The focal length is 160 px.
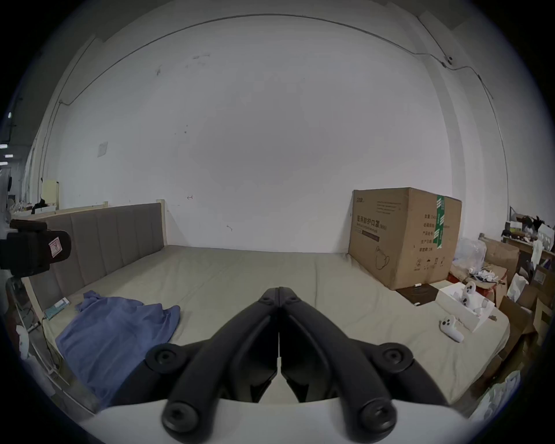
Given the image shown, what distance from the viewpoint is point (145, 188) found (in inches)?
44.28

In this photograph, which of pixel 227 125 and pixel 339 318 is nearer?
pixel 339 318

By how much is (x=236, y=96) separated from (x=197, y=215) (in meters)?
0.998

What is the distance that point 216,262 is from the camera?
933 mm

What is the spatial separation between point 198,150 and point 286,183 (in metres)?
0.735

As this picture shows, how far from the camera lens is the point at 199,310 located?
0.483m

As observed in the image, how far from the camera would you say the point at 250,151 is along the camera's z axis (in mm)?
1110

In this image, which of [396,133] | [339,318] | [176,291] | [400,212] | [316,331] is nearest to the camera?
[316,331]

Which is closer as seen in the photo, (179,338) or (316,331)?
(316,331)

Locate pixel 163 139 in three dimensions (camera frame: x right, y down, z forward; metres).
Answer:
(-0.972, -0.711, 1.068)

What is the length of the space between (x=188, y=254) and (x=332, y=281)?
3.043 ft

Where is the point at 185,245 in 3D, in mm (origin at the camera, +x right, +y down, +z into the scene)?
(-760, 191, 1210)

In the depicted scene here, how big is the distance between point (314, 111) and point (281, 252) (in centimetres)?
110.6

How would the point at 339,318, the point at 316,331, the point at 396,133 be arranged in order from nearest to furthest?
1. the point at 316,331
2. the point at 339,318
3. the point at 396,133

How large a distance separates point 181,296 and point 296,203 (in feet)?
3.024

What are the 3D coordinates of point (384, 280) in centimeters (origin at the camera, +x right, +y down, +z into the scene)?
(55.6, 30.3, 70.4)

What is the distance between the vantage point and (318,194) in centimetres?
116.4

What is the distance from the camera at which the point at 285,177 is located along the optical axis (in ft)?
3.749

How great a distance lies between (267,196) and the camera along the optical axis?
1.162 m

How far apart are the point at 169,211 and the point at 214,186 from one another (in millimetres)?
461

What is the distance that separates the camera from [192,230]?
3.898 feet

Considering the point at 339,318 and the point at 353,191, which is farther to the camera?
the point at 353,191

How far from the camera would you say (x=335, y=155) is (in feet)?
3.666
